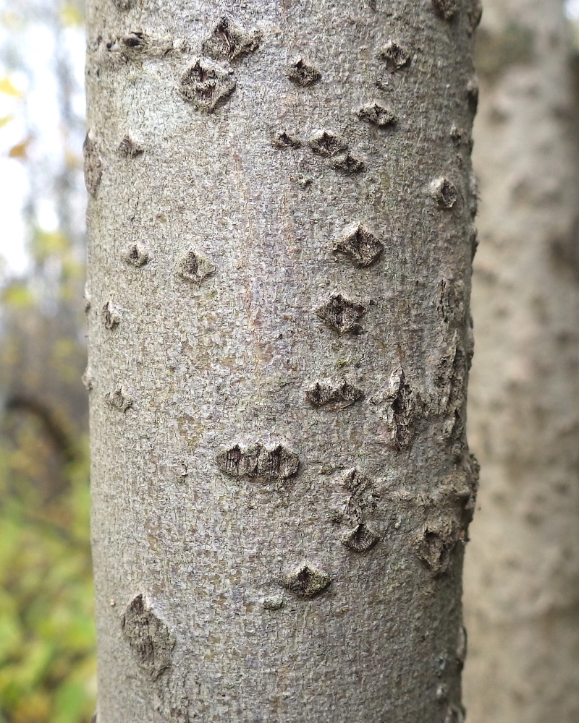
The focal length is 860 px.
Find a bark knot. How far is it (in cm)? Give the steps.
Position in the image: (258, 462)
Opposite edges: (216, 460), (299, 463)
Span in the image = √((299 - 216)² + (463 - 460)²) = 83 px
Physical span ≈ 2.8 cm
Distance from the camera = focal length · physical span / span in the image = 860 · 2.8 / 83 = 29.0 cm
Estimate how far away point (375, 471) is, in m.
0.295
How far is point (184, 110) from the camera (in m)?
0.293
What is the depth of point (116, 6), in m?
0.309
